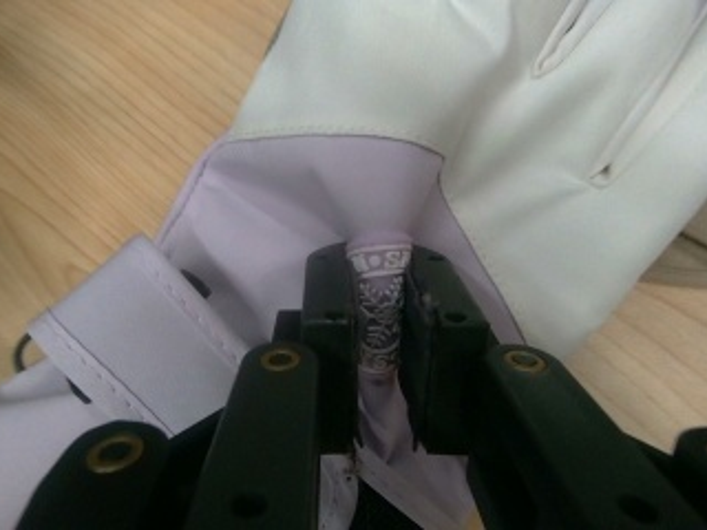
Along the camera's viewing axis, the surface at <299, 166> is 8.7cm out.
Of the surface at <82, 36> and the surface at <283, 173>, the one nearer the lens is the surface at <283, 173>.
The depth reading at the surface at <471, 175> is 9.3cm.
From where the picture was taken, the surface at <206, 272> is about 10.4cm away.
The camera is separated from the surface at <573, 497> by 4.8cm.
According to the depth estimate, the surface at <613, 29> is 8.9cm from the camera.
